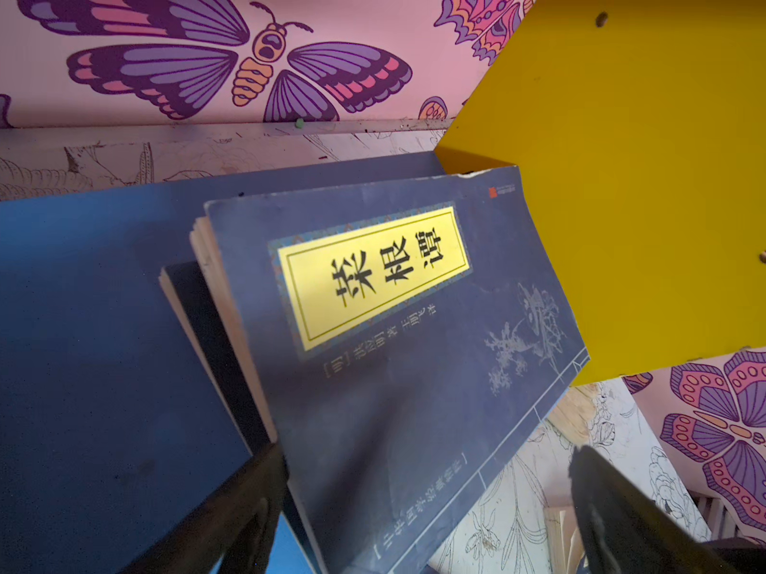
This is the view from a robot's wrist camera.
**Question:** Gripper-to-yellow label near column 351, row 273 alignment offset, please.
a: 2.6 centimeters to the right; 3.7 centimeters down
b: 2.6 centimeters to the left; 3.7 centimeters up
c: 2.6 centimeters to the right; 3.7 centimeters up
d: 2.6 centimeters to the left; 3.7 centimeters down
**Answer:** b

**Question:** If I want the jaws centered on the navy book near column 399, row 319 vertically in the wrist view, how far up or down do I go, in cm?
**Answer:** 1.8 centimeters up

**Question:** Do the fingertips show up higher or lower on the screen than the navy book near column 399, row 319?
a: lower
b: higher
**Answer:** a

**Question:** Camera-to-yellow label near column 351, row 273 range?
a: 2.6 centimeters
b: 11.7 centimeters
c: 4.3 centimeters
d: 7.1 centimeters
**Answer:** b

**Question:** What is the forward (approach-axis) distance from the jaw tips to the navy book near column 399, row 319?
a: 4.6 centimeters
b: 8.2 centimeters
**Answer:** a

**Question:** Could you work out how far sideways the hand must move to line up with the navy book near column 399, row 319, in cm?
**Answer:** 1.0 centimeters to the left

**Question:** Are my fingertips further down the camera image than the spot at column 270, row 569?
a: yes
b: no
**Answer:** b

